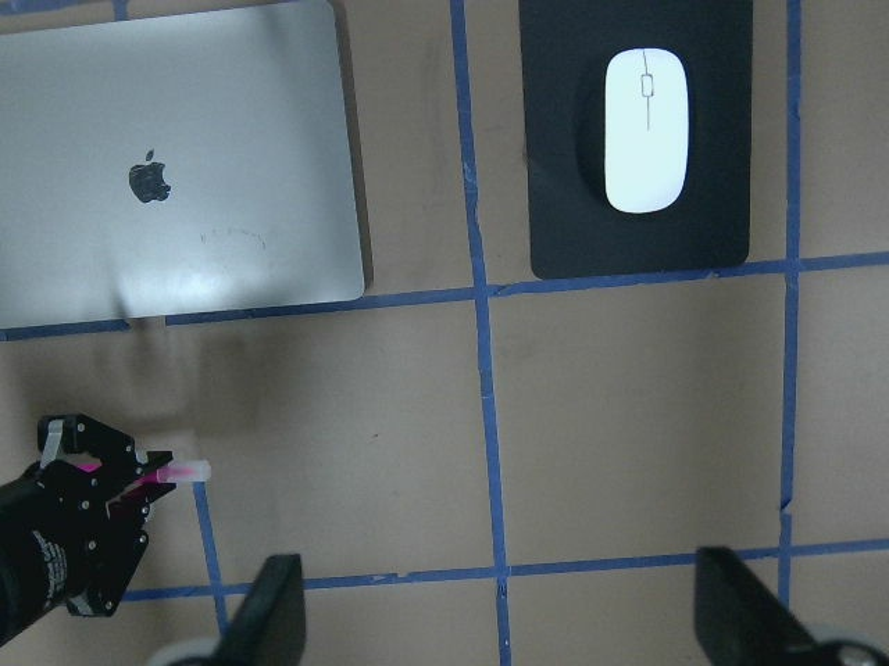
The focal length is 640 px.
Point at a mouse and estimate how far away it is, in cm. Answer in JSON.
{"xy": [646, 83], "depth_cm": 44.8}
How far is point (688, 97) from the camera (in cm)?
47.0
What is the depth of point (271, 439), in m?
0.528
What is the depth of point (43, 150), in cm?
47.7
